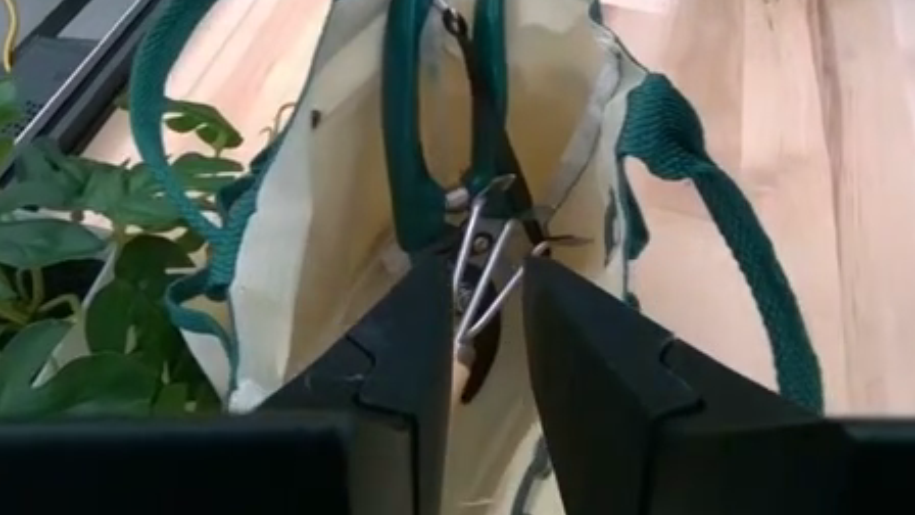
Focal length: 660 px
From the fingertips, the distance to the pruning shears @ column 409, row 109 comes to 111 millimeters.
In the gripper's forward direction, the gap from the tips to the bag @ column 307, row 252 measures 54 millimeters.
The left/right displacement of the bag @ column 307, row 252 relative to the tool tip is 42 millimeters left.
